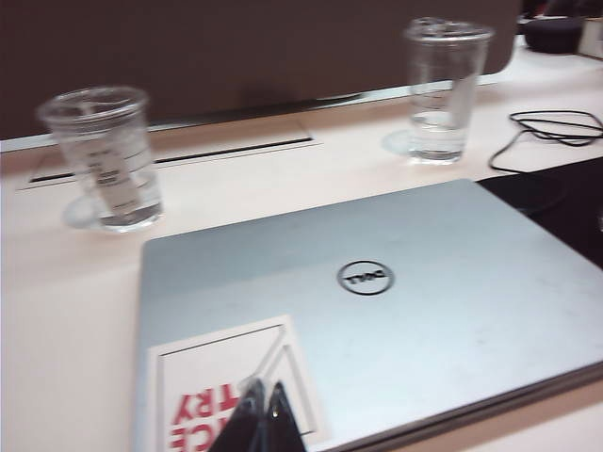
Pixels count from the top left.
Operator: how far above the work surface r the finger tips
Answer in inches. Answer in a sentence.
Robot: The drop is 5.6 inches.
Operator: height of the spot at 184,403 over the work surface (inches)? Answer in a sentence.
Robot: Its height is 0.7 inches.
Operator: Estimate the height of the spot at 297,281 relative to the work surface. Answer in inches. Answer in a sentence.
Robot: Its height is 0.8 inches.
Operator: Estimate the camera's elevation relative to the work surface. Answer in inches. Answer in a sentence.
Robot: The camera is at 8.8 inches.
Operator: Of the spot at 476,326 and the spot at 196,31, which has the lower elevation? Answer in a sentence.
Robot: It's the spot at 476,326.
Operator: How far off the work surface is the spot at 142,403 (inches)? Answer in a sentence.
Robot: Its height is 0.7 inches.
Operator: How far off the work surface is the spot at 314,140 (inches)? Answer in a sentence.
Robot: Its height is 0.0 inches.
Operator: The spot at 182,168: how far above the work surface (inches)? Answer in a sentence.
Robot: Its height is 0.0 inches.
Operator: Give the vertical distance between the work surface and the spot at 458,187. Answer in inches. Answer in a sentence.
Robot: It's 0.8 inches up.
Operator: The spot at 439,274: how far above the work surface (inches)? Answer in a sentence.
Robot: Its height is 0.8 inches.
